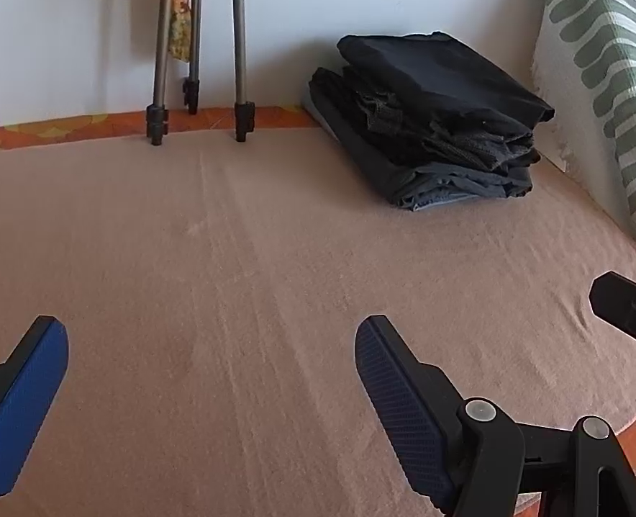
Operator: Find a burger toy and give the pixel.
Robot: not visible
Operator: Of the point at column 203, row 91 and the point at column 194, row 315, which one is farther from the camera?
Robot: the point at column 203, row 91
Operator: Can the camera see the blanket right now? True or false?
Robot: true
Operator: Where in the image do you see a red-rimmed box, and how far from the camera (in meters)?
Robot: can't see any red-rimmed box
